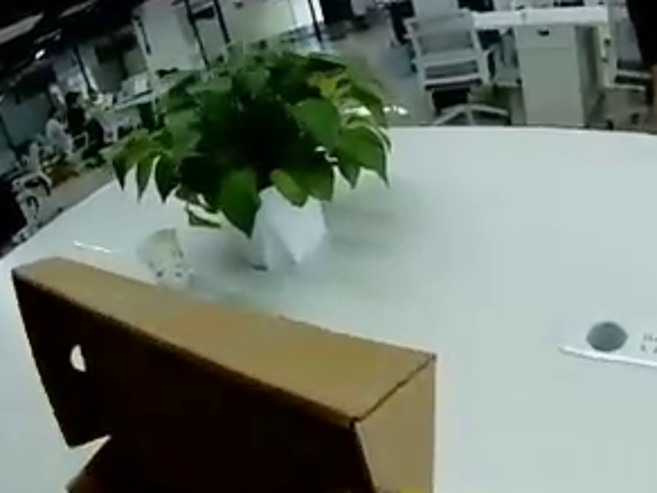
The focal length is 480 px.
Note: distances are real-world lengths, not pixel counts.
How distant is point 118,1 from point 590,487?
6.96 metres

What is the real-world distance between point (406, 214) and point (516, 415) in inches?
16.54

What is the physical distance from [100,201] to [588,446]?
150.4cm

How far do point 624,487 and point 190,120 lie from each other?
56.0cm

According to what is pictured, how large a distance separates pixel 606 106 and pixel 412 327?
3049mm

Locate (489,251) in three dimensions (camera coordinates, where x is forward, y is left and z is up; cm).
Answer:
(58.6, -20.6, -0.5)

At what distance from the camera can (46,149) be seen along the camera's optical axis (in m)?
5.29

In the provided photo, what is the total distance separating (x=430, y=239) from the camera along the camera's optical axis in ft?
2.13

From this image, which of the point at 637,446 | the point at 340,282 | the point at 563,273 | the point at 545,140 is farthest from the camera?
the point at 545,140

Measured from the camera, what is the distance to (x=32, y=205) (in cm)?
463.1

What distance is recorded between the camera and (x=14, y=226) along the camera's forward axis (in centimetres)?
228.4

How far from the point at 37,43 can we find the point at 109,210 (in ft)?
18.04

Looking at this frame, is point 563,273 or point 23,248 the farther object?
point 23,248

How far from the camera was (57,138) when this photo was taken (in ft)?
17.67

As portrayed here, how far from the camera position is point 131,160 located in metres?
0.60

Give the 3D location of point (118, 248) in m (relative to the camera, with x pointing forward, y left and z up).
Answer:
(0.992, 0.472, -0.001)

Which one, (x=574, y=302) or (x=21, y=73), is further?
(x=21, y=73)

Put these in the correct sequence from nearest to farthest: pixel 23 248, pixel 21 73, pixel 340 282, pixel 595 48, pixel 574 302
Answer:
pixel 574 302
pixel 340 282
pixel 23 248
pixel 595 48
pixel 21 73

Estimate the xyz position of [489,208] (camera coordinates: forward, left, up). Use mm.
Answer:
(683, -240, 59)

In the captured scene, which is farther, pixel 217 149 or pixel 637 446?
pixel 217 149

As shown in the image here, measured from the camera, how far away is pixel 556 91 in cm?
268.2

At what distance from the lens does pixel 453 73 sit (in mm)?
2998

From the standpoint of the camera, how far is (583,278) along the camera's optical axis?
484mm
